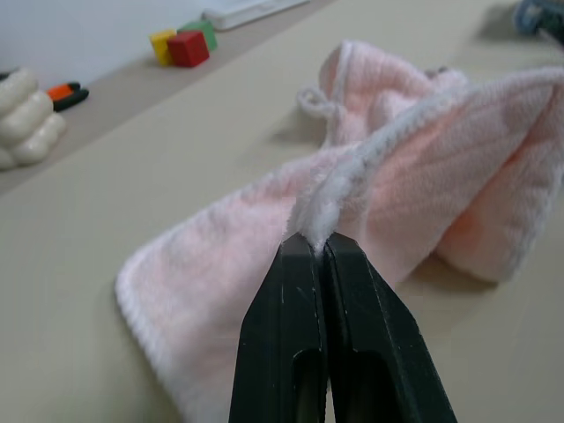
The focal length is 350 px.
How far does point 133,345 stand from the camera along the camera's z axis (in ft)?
0.601

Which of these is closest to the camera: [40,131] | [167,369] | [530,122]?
[530,122]

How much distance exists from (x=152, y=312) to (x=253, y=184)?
0.111m

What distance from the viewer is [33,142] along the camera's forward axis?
37.5 centimetres

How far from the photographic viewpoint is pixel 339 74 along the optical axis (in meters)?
0.264

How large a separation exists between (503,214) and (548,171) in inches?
0.92

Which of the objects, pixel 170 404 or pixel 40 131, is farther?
pixel 40 131

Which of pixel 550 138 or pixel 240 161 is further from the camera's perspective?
pixel 240 161

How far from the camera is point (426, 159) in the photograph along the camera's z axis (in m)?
0.139

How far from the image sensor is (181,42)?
1.594 feet

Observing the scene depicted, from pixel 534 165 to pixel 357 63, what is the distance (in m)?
0.163

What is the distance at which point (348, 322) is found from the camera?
62 mm

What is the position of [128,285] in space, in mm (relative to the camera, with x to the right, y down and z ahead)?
(-95, 45, 214)

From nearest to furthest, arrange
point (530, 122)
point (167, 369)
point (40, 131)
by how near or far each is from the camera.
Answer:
point (530, 122) → point (167, 369) → point (40, 131)

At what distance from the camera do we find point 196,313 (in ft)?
0.627

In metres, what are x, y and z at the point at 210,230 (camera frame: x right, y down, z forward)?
(-0.049, 0.011, 0.237)

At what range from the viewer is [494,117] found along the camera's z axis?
0.128 m

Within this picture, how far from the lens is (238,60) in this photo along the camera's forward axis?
0.489m

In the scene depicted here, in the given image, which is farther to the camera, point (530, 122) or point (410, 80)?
point (410, 80)

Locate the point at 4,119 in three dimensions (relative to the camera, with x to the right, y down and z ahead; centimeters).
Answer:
(-28.4, -9.7, 35.1)

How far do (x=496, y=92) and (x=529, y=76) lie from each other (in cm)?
1.1

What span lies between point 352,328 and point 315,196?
4.2 cm

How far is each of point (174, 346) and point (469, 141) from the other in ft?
0.547
